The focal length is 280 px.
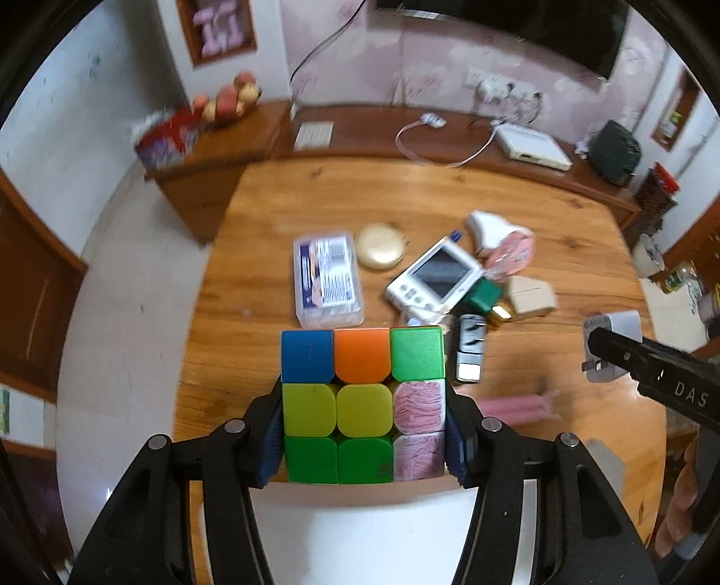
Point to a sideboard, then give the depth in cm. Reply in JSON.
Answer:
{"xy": [408, 137], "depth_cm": 86.2}

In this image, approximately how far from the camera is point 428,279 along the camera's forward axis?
9.95 inches

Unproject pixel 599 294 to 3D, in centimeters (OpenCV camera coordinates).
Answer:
(32.9, -0.8, 27.6)

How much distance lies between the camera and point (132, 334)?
3.050 ft

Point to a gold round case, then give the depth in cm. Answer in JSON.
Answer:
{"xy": [380, 247], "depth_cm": 27.9}

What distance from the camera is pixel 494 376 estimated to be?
238 mm

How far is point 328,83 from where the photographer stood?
0.89 meters

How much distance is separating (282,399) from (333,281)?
162 millimetres

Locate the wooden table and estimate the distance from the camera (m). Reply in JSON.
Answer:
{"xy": [450, 197], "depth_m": 0.335}

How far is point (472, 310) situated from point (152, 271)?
1.41 meters

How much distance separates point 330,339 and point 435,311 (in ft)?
0.55

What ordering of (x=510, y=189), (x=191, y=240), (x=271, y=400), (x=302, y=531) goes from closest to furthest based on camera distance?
(x=271, y=400) → (x=302, y=531) → (x=510, y=189) → (x=191, y=240)

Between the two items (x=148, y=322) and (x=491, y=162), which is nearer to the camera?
(x=491, y=162)

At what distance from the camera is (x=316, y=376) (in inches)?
3.36

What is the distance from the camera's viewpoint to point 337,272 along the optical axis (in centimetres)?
24.6

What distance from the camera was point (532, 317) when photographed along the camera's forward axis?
0.26 m

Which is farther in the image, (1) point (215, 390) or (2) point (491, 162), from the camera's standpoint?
(2) point (491, 162)

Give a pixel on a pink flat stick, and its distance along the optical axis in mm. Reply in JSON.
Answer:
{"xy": [517, 404], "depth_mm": 204}

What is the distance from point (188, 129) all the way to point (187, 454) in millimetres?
993

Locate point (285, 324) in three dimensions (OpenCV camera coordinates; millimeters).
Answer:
(-73, 23, 260)

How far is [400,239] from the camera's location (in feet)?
0.94
